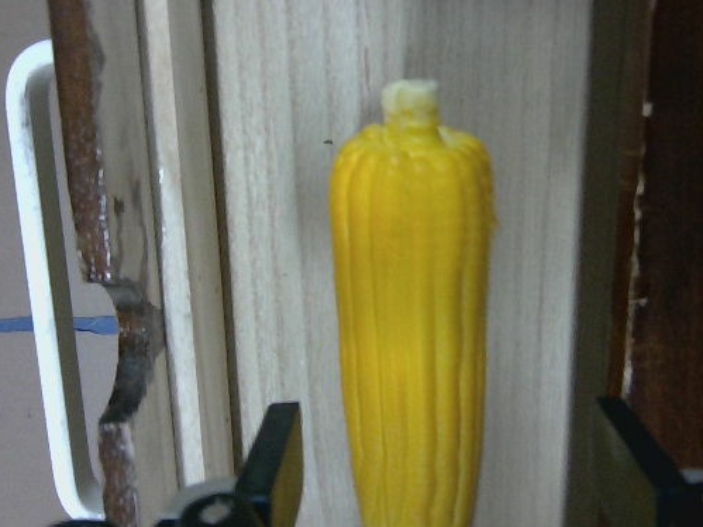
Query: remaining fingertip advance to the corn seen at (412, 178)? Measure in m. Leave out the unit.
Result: 0.041
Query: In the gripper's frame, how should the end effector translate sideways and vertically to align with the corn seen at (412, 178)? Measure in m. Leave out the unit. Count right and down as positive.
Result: [-0.007, -0.058]
